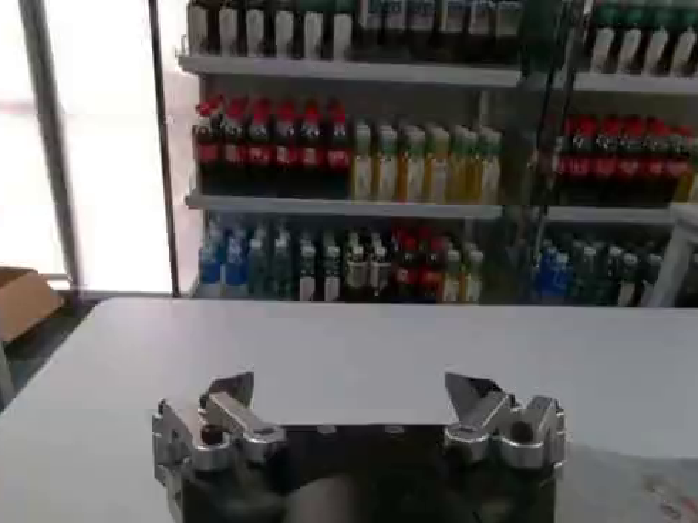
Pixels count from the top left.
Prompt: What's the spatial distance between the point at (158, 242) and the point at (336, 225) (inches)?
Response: approx. 34.7 in

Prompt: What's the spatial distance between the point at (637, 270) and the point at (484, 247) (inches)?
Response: approx. 18.4 in

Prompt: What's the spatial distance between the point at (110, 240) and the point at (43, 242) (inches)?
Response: approx. 11.9 in

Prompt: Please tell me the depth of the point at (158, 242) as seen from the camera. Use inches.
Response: approx. 78.3 in

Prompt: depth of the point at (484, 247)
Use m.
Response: approx. 1.494 m

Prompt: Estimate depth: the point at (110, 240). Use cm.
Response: approx. 196.8 cm

